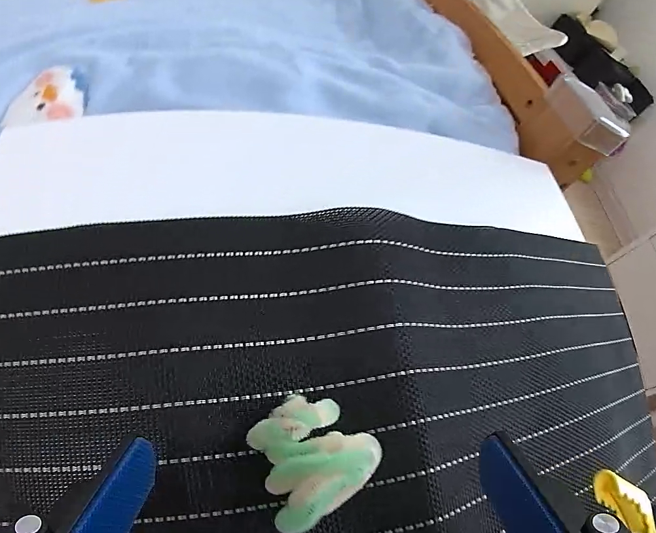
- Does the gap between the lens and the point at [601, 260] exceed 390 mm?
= no
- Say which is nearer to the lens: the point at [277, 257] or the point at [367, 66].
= point at [277, 257]
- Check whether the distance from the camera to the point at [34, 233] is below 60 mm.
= no
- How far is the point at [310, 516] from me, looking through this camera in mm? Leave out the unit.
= 103
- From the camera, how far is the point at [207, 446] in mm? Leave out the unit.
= 124
